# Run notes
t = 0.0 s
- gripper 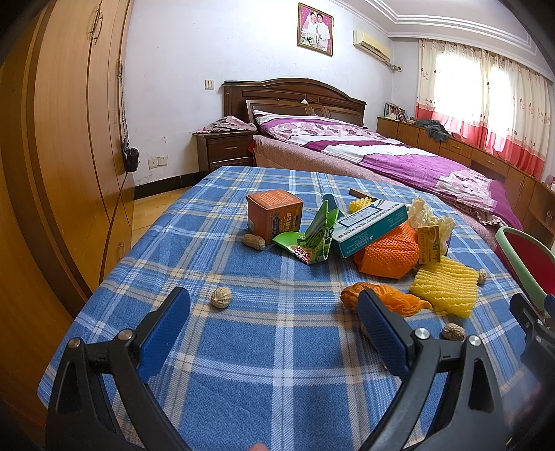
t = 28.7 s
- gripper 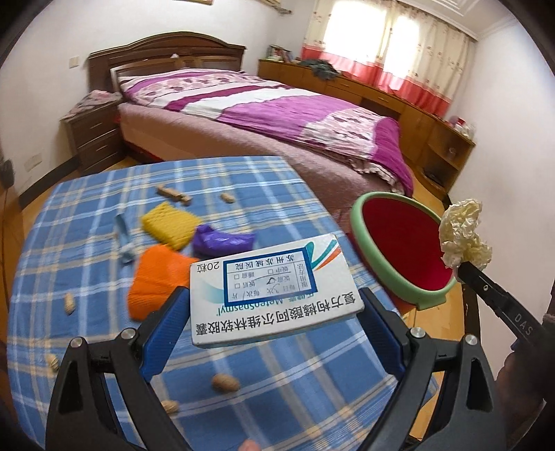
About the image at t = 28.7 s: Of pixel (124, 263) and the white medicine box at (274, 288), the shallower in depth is the white medicine box at (274, 288).
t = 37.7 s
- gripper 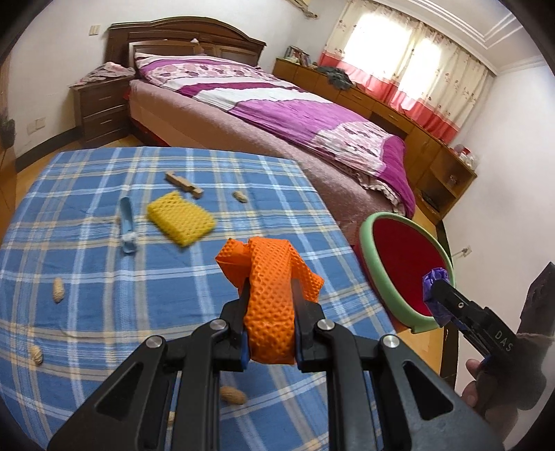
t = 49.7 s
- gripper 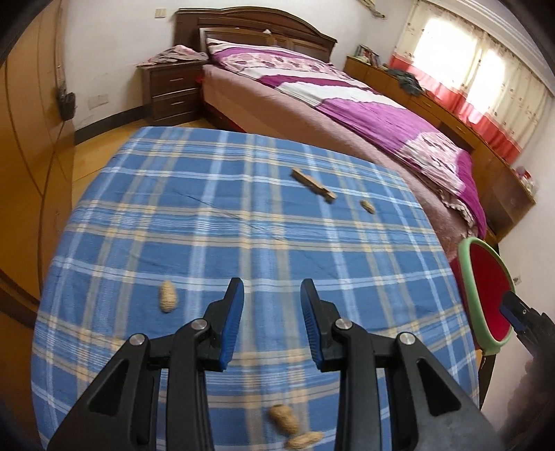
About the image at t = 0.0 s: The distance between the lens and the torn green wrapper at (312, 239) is 22.8 centimetres.
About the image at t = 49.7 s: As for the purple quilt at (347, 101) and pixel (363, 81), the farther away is pixel (363, 81).
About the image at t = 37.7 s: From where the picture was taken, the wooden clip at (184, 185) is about 29.6 centimetres away.
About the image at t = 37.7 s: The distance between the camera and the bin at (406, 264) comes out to 44.3 centimetres.
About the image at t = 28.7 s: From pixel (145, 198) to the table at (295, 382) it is 34.2 centimetres.
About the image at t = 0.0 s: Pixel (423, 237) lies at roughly 19.1 centimetres from the camera.
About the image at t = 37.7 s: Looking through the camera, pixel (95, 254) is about 18.1 centimetres away.
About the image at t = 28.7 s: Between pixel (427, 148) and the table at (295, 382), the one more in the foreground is the table at (295, 382).
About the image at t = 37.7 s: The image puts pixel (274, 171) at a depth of 42.2 centimetres.
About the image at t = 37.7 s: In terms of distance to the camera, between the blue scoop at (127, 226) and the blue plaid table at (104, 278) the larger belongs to the blue scoop.
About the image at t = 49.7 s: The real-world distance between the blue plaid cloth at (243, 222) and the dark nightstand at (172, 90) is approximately 151.8 centimetres.
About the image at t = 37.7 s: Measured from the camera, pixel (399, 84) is 213.1 centimetres away.
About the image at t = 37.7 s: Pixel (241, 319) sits 8.1 centimetres from the camera.
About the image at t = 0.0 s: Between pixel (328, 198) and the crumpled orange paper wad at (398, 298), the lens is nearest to the crumpled orange paper wad at (398, 298).
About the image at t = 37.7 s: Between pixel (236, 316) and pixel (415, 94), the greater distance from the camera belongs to pixel (415, 94).
